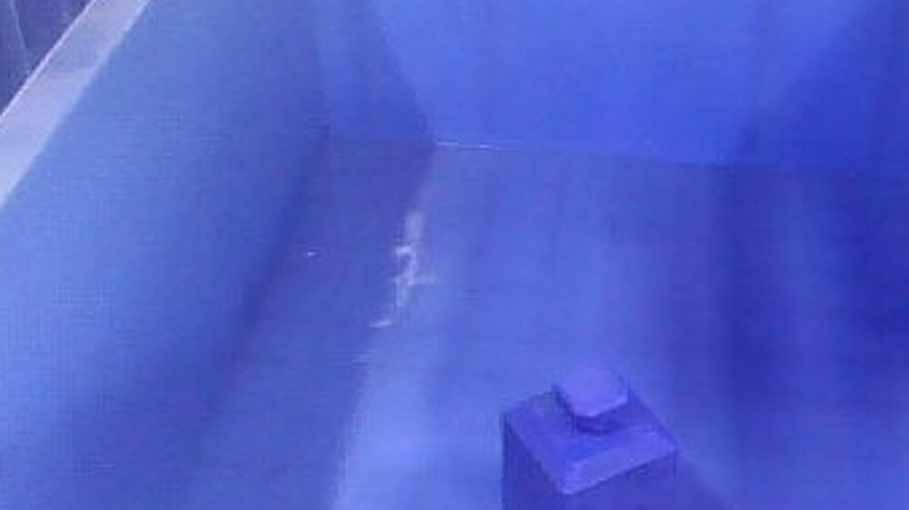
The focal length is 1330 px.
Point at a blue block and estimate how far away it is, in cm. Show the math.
Position in the image: (591, 463)
Edge pixels: (502, 484), (679, 484)
Apparent size = 679 - 502 = 177 px
Physical size ≈ 6.1 cm
Depth = focal length * physical size / apparent size = 1330 * 6.1 / 177 = 45.8 cm
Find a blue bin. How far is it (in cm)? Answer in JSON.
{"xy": [454, 108], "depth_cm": 69.1}
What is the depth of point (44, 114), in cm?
39.2
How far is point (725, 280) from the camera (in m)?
0.623
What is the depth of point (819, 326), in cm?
59.9
